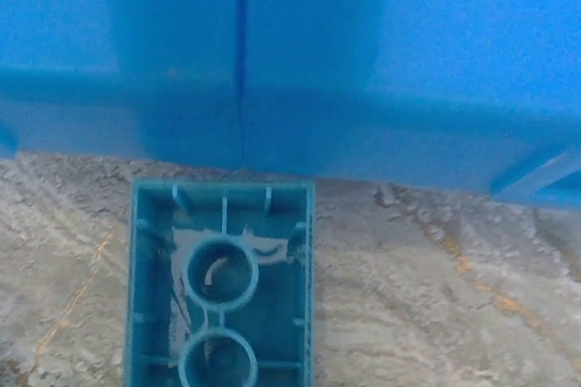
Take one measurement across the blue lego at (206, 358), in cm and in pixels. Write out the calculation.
Actual size: about 3.2 cm
Opposite edges: (126, 357), (310, 360)
Apparent size = sqrt((310 - 126)^2 + (360 - 357)^2) = 184 px
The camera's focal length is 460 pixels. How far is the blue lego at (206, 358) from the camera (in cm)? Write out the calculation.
Depth = focal length * actual size / apparent size = 460 * 3.2 / 184 = 8.0 cm
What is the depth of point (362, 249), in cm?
9.9
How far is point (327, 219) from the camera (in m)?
0.10
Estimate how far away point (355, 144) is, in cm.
6.0
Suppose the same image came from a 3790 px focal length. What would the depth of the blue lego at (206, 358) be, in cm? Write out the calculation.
Depth = focal length * actual size / apparent size = 3790 * 3.2 / 184 = 65.9 cm
